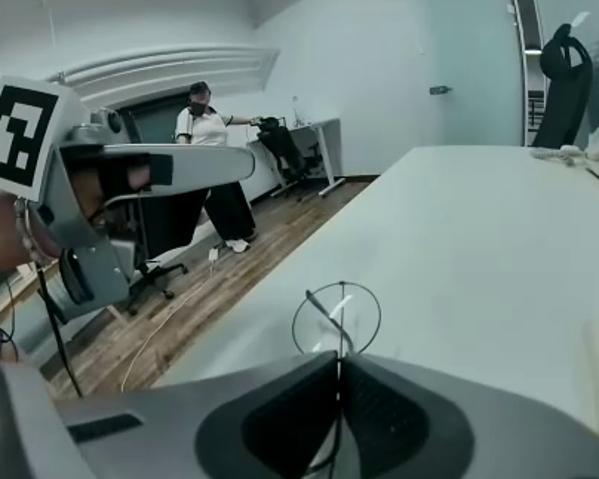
From the lens, the surface at (248, 138) is about 3.16 m away.
From the lens, the surface at (418, 337) is about 0.12 m away.
From the lens, the surface at (452, 307) is about 0.12 m away.
From the lens, the surface at (356, 159) is about 2.87 m away.
From the lens, the surface at (347, 86) is about 2.43 m away.
From the lens, the surface at (275, 79) is about 3.03 m away.
The surface at (374, 306) and the surface at (248, 138) are 3.46 m apart.
